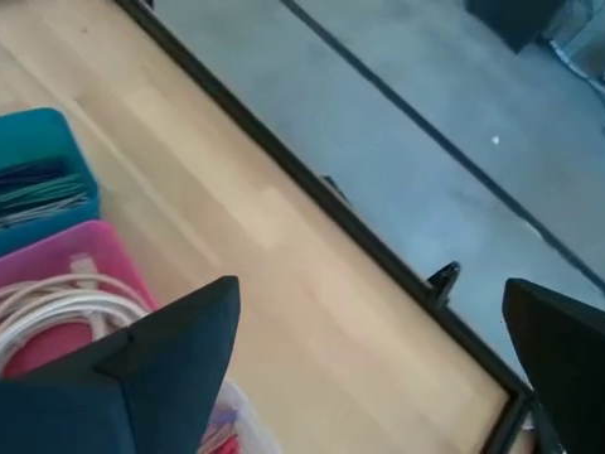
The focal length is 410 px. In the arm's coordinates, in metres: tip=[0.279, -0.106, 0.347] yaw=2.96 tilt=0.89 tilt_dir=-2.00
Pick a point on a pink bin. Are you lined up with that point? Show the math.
Pink bin: at (38, 262)
Where the gripper would land if lowered vertically: (251, 401)
Error right in the image ≈ -0.208 m
Error up in the image ≈ 0.111 m
Image right, in the arm's axes = (cos(yaw), sin(yaw)) = (cos(2.96), sin(2.96)) = (-0.984, 0.181)
Image up, in the arm's axes = (-sin(yaw), cos(yaw)) = (-0.181, -0.984)
Move = error right × image right + error up × image up = -0.208 × (-0.984, 0.181) + 0.111 × (-0.181, -0.984) = (0.185, -0.147) m
Target = tip + move = (0.279, -0.106) + (0.185, -0.147) = (0.464, -0.253) m
Length of the move = √(0.185² + (-0.147)²) = 0.236 m
Lined up (within 0.02 m)? 0.236 ≥ 0.02, so no
